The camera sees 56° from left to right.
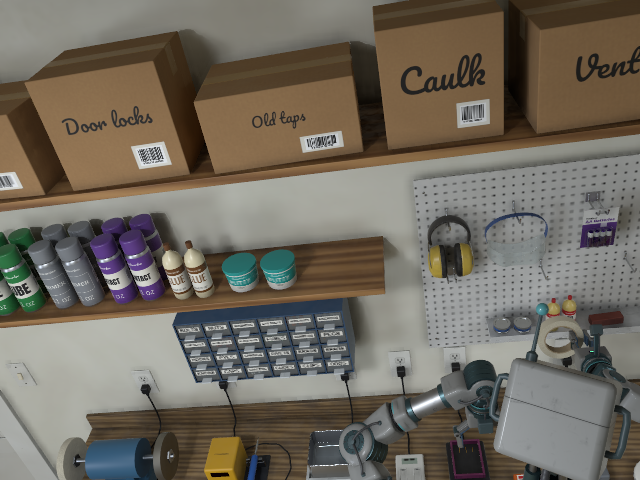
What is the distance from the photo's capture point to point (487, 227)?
5.315ft

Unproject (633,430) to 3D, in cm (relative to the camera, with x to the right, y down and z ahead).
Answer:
(99.5, 60.5, 190.9)

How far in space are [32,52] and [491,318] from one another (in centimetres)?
147.3

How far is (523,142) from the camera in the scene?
122.0 centimetres

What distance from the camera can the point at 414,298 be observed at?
73.10 inches

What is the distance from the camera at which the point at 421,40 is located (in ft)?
3.750

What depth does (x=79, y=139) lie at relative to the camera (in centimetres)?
130.4

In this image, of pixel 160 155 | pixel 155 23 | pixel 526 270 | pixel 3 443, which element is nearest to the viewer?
pixel 160 155

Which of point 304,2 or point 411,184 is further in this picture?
point 411,184

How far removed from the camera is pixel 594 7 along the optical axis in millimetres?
1160

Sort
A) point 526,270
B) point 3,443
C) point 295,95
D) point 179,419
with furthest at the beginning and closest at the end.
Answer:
point 3,443, point 179,419, point 526,270, point 295,95

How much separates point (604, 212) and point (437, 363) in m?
0.727

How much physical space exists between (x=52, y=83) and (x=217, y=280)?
2.236 feet

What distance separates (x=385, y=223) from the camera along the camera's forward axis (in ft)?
5.605

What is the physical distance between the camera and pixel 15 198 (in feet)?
4.602

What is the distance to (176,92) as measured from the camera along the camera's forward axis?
4.325ft

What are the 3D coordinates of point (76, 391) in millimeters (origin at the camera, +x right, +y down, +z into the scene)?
(-897, 558, 2215)

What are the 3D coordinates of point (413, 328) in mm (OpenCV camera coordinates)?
(300, 284, 1927)

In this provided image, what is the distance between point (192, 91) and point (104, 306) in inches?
26.11

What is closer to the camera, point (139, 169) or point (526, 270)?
point (139, 169)

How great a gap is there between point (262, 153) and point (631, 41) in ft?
2.445

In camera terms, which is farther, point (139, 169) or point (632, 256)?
point (632, 256)

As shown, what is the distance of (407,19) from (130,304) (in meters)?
1.049
